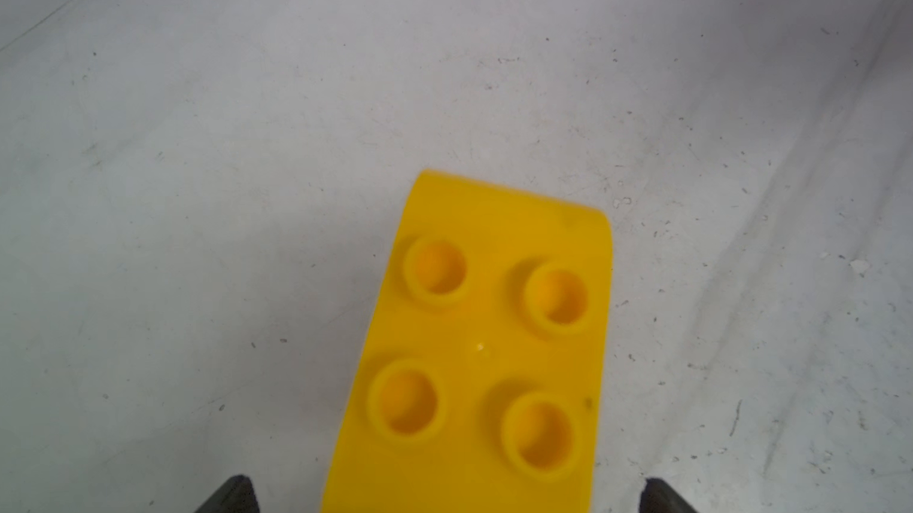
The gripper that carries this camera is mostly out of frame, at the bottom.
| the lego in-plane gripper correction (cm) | right 0.6, up 5.8 |
